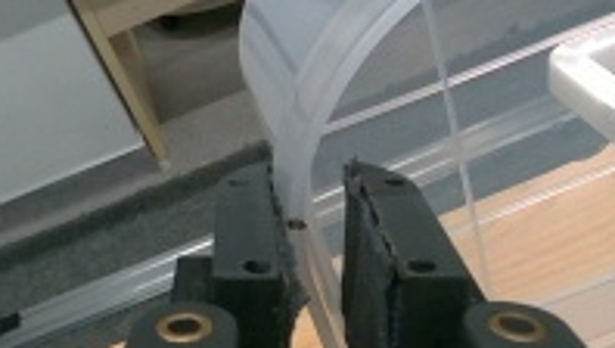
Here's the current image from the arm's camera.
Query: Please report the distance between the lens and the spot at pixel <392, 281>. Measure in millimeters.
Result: About 81 mm.
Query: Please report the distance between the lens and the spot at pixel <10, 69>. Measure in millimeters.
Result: About 1225 mm.
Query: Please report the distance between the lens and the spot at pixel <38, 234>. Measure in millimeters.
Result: About 1420 mm.
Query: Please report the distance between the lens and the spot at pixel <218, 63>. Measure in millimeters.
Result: About 1718 mm.
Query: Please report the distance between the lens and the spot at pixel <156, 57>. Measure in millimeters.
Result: About 1807 mm.
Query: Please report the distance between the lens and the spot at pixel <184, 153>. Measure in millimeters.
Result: About 1501 mm.
